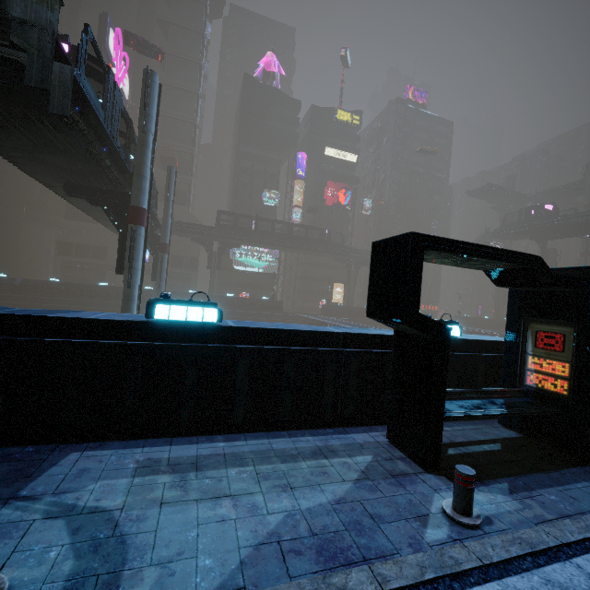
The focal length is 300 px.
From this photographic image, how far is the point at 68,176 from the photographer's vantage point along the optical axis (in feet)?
52.2

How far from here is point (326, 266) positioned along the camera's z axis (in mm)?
64438

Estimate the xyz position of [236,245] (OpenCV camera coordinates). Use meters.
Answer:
(-9.93, -8.37, 50.06)

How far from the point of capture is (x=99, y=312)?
19.0 ft

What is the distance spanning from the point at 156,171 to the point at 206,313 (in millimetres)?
61617

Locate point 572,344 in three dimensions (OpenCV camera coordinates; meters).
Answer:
(5.66, 1.00, 6.01)

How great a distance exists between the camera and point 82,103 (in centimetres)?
1048

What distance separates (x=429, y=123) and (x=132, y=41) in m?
65.3

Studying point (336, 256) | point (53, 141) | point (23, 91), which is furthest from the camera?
point (336, 256)

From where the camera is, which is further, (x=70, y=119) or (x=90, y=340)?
(x=70, y=119)

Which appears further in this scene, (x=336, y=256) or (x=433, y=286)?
(x=433, y=286)

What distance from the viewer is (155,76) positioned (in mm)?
17297

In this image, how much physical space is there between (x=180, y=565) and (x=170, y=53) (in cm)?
7661

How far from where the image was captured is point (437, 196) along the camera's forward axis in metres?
70.8

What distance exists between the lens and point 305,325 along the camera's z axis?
700 centimetres

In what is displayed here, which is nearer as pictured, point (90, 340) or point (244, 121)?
point (90, 340)

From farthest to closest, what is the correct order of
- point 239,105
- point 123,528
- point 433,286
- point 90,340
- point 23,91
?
point 433,286, point 239,105, point 23,91, point 90,340, point 123,528

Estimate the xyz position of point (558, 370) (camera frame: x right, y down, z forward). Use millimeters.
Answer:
(5541, 1582, 6211)

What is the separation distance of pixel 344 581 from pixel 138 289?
18588mm

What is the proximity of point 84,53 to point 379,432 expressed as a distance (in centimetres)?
1581

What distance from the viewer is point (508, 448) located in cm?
596

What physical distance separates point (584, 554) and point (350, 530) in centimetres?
273

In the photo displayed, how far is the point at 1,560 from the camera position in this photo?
271 cm
